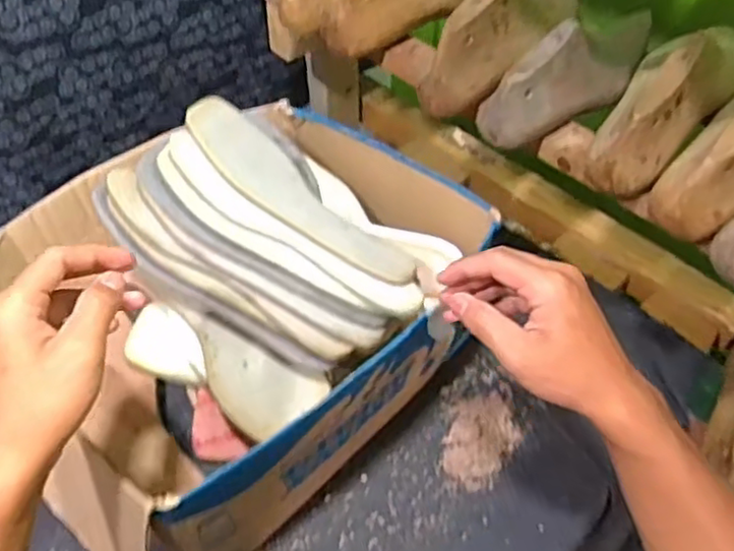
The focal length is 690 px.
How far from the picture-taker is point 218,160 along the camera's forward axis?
56.7 cm

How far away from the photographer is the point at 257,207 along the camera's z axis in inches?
21.88

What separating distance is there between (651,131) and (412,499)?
35.9 cm

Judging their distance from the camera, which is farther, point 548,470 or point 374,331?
point 548,470

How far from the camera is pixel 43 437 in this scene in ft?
1.13

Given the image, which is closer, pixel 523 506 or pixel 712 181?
pixel 712 181

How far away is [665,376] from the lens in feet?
2.19

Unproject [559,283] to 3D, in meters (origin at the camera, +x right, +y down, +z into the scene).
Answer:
(0.116, 0.005, 0.413)

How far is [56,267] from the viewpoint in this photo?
0.38m

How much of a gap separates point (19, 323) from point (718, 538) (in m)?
0.40

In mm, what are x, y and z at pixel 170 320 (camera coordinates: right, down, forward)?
(-175, 40, 612)

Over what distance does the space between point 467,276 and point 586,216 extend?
1.321 ft

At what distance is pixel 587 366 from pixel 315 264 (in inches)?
9.03

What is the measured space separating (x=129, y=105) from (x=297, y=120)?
0.23 m

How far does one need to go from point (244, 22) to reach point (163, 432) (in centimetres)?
51.5

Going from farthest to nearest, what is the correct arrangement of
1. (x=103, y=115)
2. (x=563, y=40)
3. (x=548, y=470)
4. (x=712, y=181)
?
(x=103, y=115)
(x=548, y=470)
(x=563, y=40)
(x=712, y=181)

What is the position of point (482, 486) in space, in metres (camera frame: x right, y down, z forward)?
(0.103, 0.188, 0.614)

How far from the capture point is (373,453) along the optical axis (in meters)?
0.63

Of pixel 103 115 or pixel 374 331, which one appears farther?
pixel 103 115

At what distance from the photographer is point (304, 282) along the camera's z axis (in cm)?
53.9

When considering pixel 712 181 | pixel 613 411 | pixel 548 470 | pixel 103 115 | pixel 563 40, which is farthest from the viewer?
pixel 103 115

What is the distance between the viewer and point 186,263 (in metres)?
0.54

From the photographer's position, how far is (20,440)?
34.1 cm
